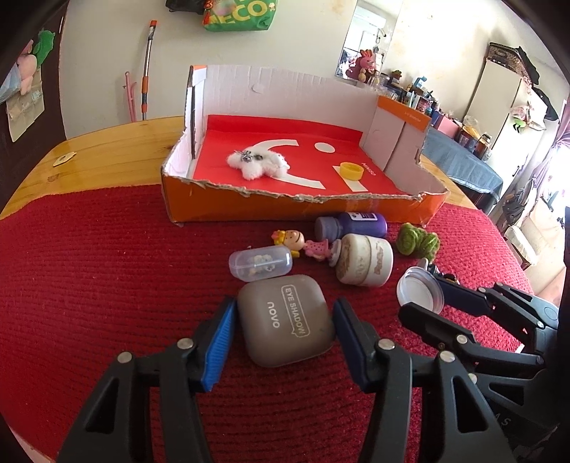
Where along the depth axis is point x=399, y=88, counting from the camera, in centimeters?
approx. 94.9 centimeters
Tell me the distance between point x=299, y=369 and point x=304, y=345. In centimeters, please.
approx. 2.3 centimeters
Please tell me the depth of point x=299, y=369 as seen from the camera. In centimeters, please.
approx. 11.0 centimeters
Let me know the depth of point x=331, y=133. In centimeters, please.
approx. 32.5 centimeters
From the camera, how far is point x=365, y=307, in centimeters?
approx. 14.4 centimeters
Estimate depth: point x=439, y=299. In centimeters, please.
approx. 13.2 centimeters
How far is point x=132, y=262 from point x=399, y=88, in centimeters?
approx. 152.3 centimeters
